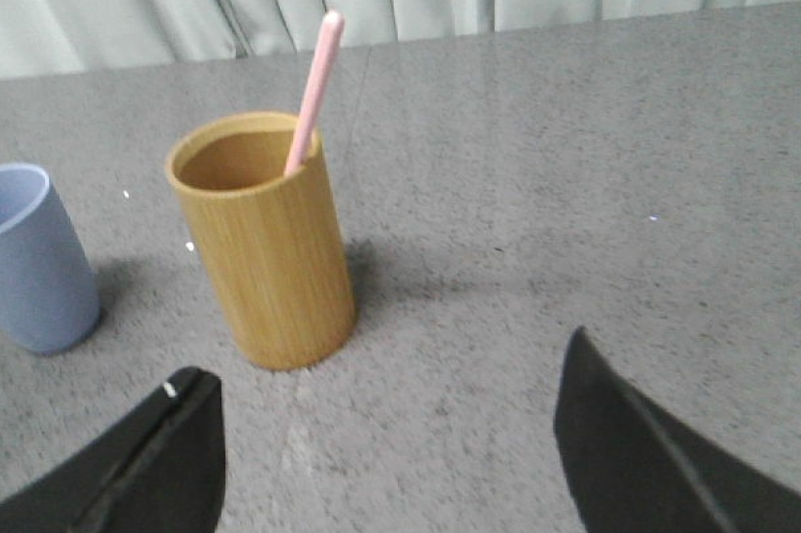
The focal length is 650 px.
Teleop check: in the wrist view, should I jog up or down to line up with the pink chopstick at pixel 333,20, and how far, in centimetres?
Answer:
5.7 cm up
I need to know whether the blue cup at pixel 21,265 is less than 20 cm from the hand's fingertips. True or false?
Answer:
false
Which way must you shift to be aligned with the pink chopstick at pixel 333,20: left or right?
Answer:
left
How far ahead of the fingertips, along the approach axis, is the pink chopstick at pixel 333,20, in centimetres?
Answer:
approx. 17.5 cm
